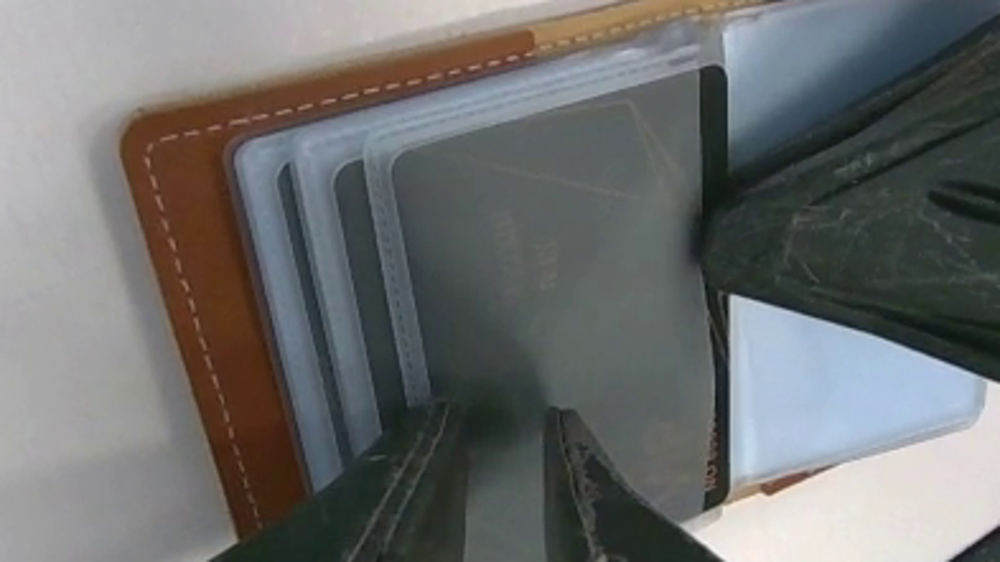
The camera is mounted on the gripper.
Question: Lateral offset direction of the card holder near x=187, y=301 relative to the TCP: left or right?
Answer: left

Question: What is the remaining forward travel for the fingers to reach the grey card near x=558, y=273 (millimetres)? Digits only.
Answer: 17

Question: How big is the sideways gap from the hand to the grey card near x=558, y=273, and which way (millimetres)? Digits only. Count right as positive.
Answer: 9

